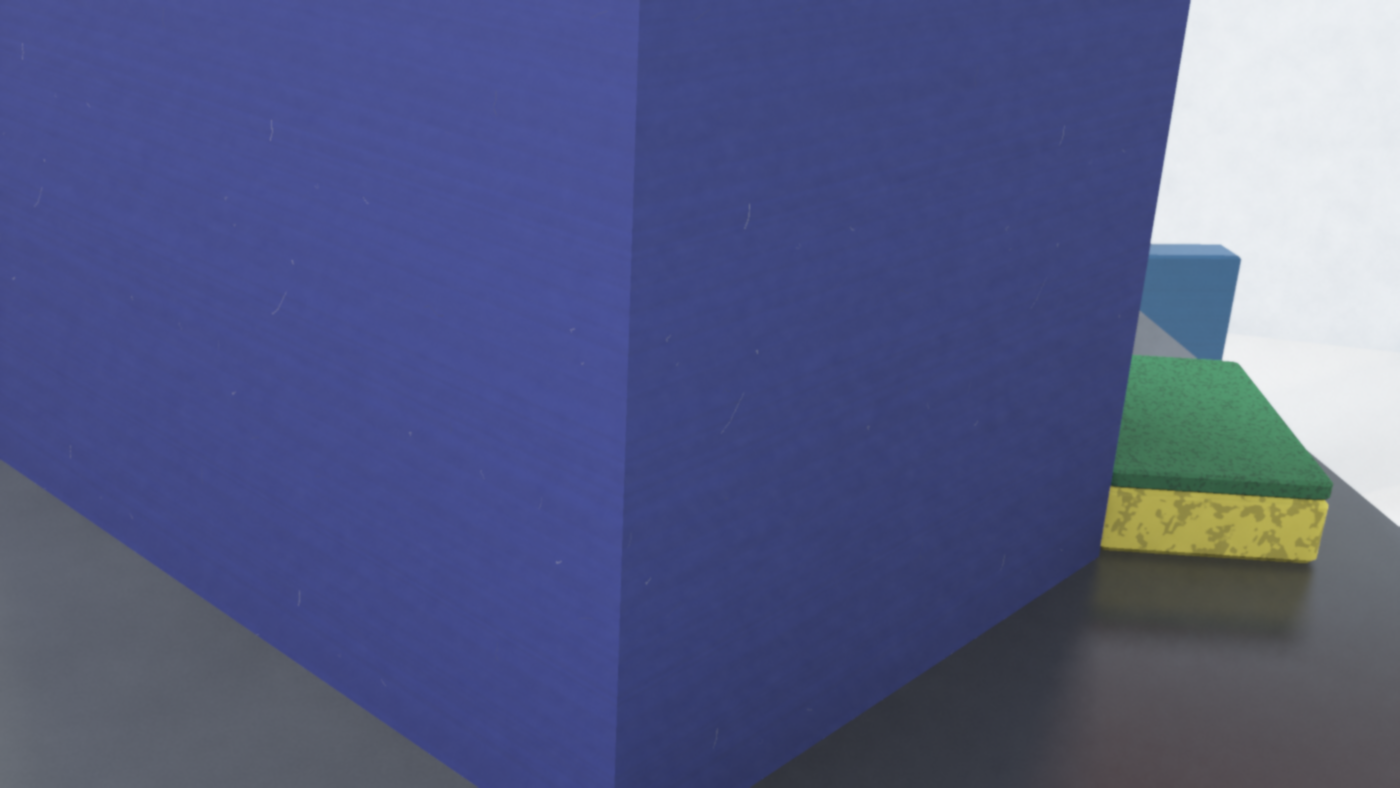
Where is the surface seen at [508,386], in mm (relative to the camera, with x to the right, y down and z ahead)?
(-36, -1, 287)

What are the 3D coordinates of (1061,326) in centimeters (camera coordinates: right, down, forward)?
(9.1, -1.7, 38.2)

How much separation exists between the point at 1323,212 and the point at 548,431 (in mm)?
3069

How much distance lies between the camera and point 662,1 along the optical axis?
243 millimetres

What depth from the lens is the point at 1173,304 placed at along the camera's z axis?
6.984 feet

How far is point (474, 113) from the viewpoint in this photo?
0.274 m

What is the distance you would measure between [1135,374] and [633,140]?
306 millimetres

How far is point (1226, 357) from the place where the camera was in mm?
3036

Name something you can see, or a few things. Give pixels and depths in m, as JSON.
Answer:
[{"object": "sponge", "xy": [1210, 468], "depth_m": 0.440}]

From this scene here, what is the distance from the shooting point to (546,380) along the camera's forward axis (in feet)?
0.915

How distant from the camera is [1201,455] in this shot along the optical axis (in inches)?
17.65

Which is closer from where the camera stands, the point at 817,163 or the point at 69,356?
the point at 817,163

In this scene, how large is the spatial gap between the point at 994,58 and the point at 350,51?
0.438ft

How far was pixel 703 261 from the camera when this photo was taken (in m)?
0.270

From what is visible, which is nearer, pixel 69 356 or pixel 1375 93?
pixel 69 356

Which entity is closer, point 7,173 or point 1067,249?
point 1067,249

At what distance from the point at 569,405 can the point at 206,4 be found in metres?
0.128

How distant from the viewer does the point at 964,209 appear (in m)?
0.331
